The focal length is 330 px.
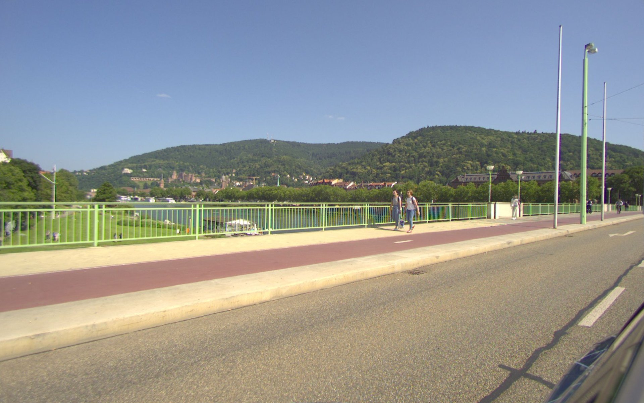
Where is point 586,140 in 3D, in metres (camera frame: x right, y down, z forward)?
(16.68, -3.43, 20.65)

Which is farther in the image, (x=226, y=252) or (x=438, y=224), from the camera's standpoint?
(x=438, y=224)

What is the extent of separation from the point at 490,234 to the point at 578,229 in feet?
26.0

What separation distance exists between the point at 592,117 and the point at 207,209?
23.3m

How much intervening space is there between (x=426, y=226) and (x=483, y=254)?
5.57m

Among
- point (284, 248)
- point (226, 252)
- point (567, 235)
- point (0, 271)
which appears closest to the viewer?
point (0, 271)

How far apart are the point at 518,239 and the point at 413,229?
363 centimetres

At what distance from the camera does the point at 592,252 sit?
32.5ft

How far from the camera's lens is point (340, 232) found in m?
12.3

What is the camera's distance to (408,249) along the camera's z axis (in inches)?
343

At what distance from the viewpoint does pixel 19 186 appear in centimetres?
6525

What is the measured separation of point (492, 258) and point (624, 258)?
142 inches

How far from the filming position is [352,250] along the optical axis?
824cm

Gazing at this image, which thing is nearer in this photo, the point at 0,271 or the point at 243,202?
the point at 0,271

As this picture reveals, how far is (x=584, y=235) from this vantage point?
15115mm

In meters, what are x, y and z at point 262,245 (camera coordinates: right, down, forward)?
(-1.45, 1.21, 8.81)

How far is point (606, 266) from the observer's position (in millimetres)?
7754

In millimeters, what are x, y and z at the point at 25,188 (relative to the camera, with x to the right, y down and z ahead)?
(-62969, -1984, 71898)

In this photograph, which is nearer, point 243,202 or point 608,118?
point 243,202

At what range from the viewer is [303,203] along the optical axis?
12.1 metres

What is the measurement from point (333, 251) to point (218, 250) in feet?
9.06

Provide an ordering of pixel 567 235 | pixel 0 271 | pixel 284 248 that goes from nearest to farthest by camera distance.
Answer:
pixel 0 271 < pixel 284 248 < pixel 567 235

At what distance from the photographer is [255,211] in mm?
10763
